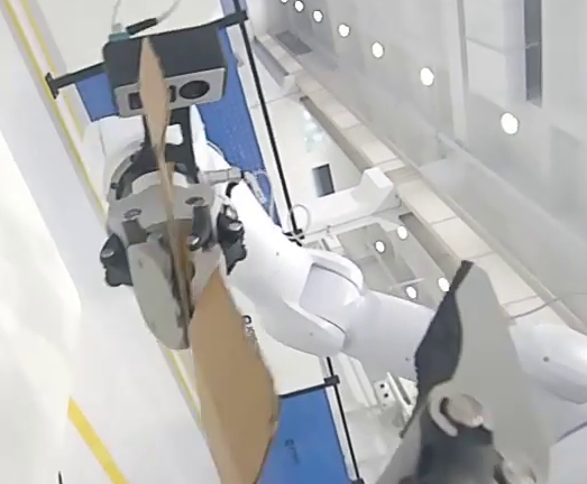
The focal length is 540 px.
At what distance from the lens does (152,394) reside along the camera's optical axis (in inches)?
122.81

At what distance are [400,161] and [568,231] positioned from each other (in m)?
2.19

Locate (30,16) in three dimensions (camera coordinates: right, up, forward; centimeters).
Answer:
(-142.5, 125.8, 272.4)

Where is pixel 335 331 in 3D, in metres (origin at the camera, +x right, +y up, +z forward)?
(0.044, -0.099, 0.616)

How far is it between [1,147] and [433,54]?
6.02 m

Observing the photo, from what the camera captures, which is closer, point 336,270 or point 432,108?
point 336,270

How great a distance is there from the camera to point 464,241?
20.674 feet

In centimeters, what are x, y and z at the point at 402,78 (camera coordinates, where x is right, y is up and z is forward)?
(123.5, 188.4, 655.1)

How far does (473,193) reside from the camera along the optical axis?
20.151 feet

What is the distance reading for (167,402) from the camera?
3.43 m

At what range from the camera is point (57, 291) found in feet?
2.20

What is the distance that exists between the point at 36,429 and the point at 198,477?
11.147 feet

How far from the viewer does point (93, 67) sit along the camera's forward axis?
2916mm

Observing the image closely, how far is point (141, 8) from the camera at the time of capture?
279.9 cm

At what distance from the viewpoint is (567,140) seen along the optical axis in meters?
4.94

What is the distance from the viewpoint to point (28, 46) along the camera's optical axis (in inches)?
109.13

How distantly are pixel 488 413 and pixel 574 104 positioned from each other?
5208 mm

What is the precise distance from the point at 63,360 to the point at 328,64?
725.8 centimetres

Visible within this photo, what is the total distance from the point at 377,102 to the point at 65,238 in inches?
214.38
